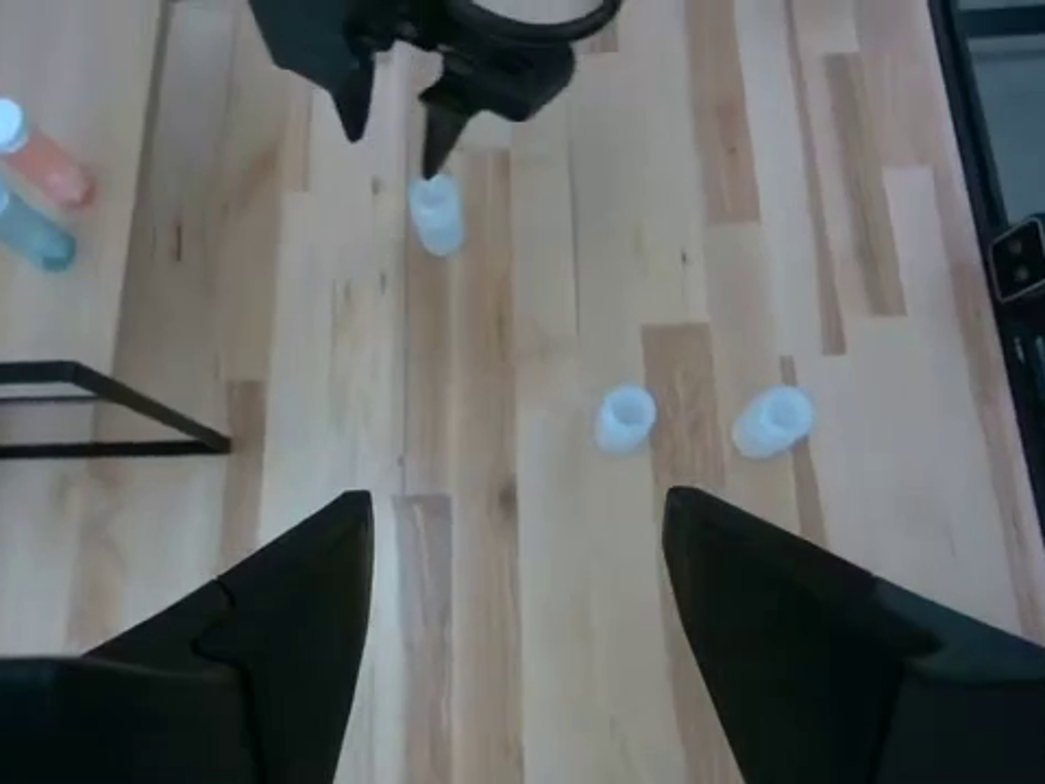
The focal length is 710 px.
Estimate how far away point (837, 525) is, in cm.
44.4
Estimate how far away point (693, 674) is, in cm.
43.1
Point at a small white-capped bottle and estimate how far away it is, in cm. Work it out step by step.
Pixel: (773, 425)
Edges: (758, 394), (786, 450)
Size in pixels = sqrt((786 - 758)^2 + (450 - 394)^2) = 63 px
Physical size: about 3.7 cm
Distance = focal length * physical size / size in pixels = 710 * 3.7 / 63 = 41.7 cm
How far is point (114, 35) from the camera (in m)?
0.416
